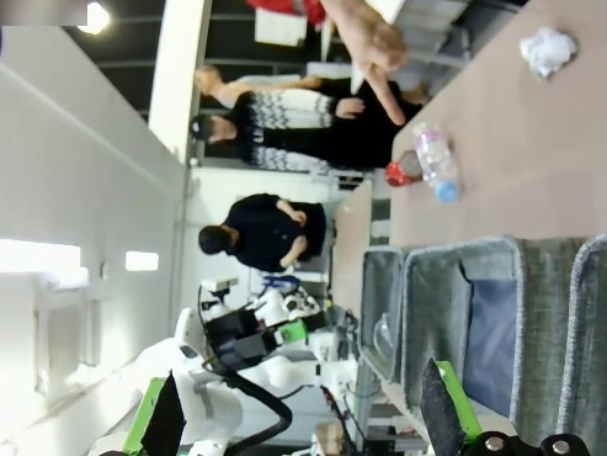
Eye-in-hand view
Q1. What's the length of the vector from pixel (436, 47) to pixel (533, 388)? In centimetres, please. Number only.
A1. 317.5

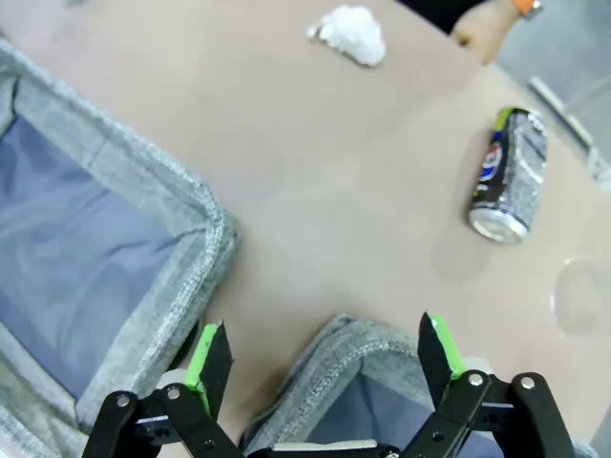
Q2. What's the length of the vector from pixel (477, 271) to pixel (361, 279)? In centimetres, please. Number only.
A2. 10.4

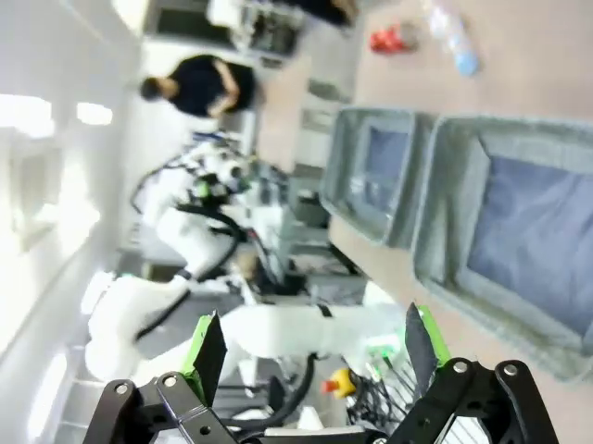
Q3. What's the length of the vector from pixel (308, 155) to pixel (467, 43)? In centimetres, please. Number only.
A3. 132.3

